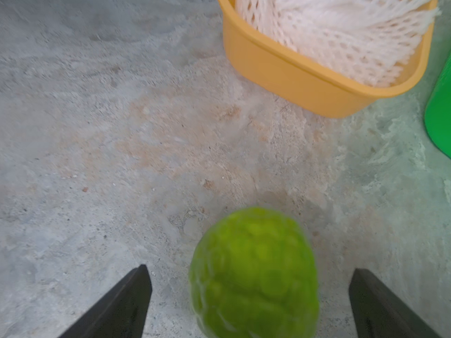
the yellow tub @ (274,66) lateral side relative to the gripper	right
gripper-frame vertical shift to the yellow tub	up 6.0 centimetres
range to the yellow tub	17.3 centimetres
